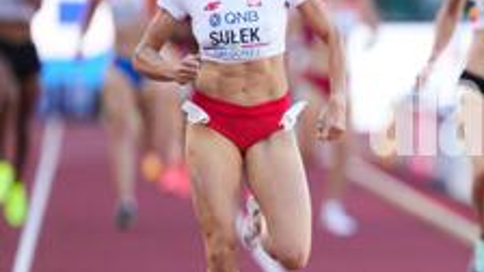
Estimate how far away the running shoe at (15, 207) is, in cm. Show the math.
Edge pixels: (20, 181), (13, 227)
Actual size parallel to the image plane ≈ 36.1 cm
Apparent size = √((20 - 13)² + (227 - 181)²) = 47 px
Focal length ≈ 2560 px
Depth = focal length × actual size / apparent size = 2560 × 36.1 / 47 = 1966.3 cm
